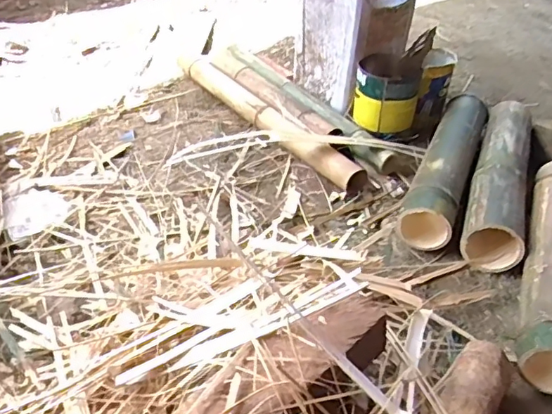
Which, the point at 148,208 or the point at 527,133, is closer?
the point at 148,208

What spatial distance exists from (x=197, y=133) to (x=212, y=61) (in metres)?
0.398

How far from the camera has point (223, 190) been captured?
1.324 metres

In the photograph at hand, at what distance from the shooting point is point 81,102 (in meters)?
1.764

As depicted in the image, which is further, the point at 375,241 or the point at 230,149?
the point at 230,149

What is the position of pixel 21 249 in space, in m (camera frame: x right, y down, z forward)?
(-0.542, 0.091, 1.129)

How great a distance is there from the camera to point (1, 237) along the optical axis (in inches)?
44.70

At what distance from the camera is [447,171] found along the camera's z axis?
1244mm

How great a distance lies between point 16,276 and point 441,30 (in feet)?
7.072

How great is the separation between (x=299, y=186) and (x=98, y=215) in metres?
0.505

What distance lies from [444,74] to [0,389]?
4.370 feet

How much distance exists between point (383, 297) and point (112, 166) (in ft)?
2.599

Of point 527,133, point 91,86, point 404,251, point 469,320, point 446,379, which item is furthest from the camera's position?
point 91,86

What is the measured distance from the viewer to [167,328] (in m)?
0.871

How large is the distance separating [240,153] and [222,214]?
11.47 inches

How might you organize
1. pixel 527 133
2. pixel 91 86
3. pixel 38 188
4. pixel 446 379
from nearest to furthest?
pixel 446 379, pixel 38 188, pixel 527 133, pixel 91 86

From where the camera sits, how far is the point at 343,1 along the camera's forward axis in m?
1.506

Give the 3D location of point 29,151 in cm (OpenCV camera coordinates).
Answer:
(-71.2, -16.1, 153.8)

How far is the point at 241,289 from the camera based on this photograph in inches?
34.56

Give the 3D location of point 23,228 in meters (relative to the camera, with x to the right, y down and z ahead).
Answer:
(-0.555, 0.046, 1.168)

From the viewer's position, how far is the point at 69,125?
1.652m

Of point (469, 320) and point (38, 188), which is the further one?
point (38, 188)

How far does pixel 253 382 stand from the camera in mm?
696
